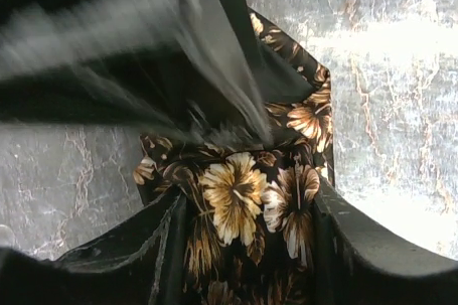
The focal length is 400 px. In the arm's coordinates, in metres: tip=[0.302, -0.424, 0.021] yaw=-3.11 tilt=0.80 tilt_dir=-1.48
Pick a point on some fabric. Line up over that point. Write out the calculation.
Fabric: pixel (249, 279)
Where the gripper would land: (254, 178)
Error right in the picture ≈ 0.001 m
Error up in the picture ≈ -0.022 m
Picture right, in the arm's axes = (cos(yaw), sin(yaw)) = (cos(-3.11), sin(-3.11)) = (-1.000, -0.032)
Picture up, in the arm's axes = (-sin(yaw), cos(yaw)) = (0.032, -1.000)
Move = error right × picture right + error up × picture up = 0.001 × (-1.000, -0.032) + (-0.022) × (0.032, -1.000) = (-0.002, 0.022) m
Goal = tip + move = (0.302, -0.424) + (-0.002, 0.022) = (0.300, -0.402) m
Length of the move = √((-0.002)² + 0.022²) = 0.022 m
Lined up before the move (within 0.02 m)? 0.022 ≥ 0.02, so no
